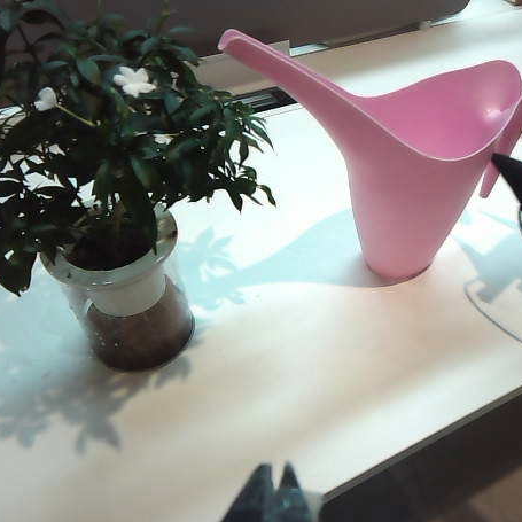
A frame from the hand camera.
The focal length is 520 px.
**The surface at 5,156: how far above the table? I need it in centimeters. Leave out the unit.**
25.7

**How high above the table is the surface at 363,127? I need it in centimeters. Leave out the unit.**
22.5

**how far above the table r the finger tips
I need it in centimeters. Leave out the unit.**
36.3

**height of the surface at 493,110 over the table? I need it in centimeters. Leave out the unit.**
18.8

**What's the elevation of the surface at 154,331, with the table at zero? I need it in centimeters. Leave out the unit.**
4.4

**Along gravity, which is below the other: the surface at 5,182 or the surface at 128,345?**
surface at 128,345

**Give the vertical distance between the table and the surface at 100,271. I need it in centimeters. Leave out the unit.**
13.7

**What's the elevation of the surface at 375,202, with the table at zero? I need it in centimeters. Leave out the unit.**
13.4

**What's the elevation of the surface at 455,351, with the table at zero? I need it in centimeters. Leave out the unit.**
0.0

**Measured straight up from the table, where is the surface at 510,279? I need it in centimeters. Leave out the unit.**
0.0

